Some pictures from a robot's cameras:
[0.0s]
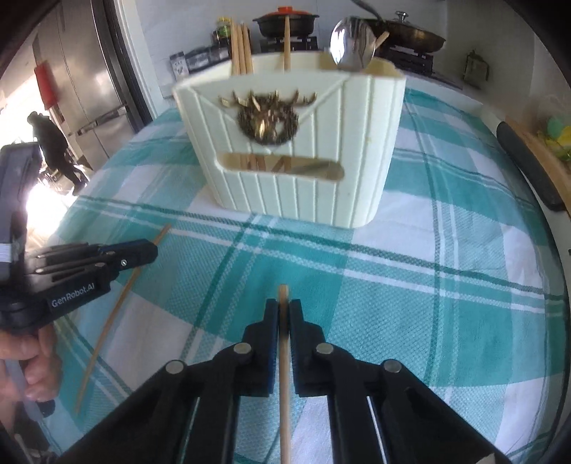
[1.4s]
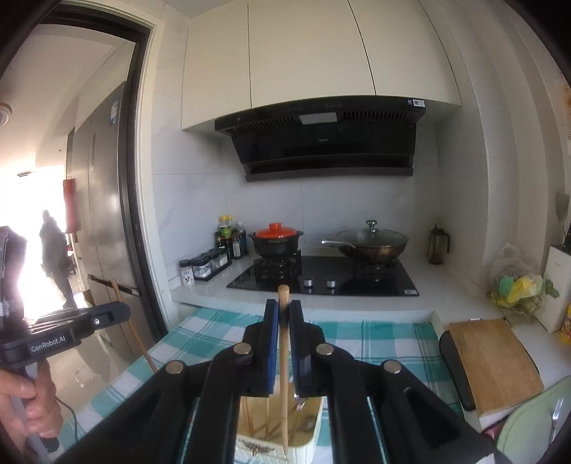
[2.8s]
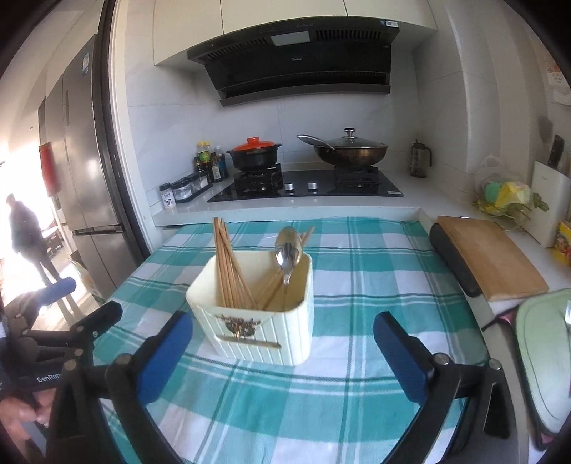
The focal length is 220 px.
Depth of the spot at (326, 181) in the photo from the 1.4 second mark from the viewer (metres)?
About 1.131 m from the camera.
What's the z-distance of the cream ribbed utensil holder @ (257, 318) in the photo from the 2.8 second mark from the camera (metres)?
0.242 m.
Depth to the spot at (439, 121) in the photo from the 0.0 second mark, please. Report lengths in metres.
About 0.299 m from the camera.
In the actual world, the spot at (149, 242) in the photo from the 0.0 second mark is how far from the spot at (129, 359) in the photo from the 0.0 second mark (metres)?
It's about 0.105 m.
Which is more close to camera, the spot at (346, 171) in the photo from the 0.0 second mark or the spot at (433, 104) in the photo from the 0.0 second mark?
That's the spot at (346, 171) in the photo from the 0.0 second mark.
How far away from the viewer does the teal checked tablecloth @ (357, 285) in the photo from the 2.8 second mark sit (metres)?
Its depth is about 0.425 m.
